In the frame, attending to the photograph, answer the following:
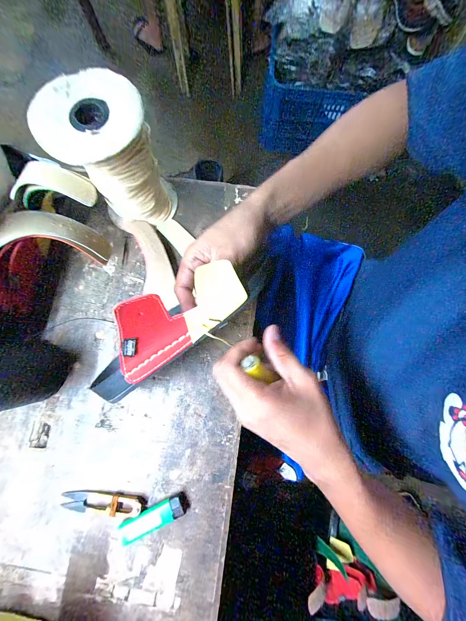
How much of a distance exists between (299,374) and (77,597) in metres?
0.368

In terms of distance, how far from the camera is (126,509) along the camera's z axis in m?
0.278

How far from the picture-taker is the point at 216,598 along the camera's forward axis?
0.266m

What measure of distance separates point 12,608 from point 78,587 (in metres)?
0.076

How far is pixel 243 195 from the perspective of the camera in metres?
0.353

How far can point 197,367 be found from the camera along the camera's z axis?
314 mm

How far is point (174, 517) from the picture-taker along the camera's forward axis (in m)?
0.274

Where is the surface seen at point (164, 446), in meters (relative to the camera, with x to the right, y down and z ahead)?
(-0.087, 0.173, 0.295)

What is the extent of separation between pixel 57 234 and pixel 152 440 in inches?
10.74

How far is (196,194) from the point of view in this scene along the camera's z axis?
360 millimetres

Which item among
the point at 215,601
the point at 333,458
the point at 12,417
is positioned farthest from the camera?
the point at 12,417

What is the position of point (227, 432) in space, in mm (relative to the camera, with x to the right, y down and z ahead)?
(-7, 157, 298)

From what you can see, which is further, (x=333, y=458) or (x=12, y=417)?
(x=12, y=417)

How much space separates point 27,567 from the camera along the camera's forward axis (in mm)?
275

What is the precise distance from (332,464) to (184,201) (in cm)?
37.7

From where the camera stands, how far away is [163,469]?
29.1 cm

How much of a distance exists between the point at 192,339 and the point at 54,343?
223 millimetres

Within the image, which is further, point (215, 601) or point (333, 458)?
point (215, 601)

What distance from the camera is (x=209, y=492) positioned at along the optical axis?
286 millimetres

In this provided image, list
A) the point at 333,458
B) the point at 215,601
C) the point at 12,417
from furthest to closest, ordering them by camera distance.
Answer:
the point at 12,417 > the point at 215,601 > the point at 333,458

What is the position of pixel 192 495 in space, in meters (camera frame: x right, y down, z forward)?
(-0.050, 0.228, 0.286)

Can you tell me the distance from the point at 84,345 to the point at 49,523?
215 mm

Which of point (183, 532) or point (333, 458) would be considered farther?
point (183, 532)
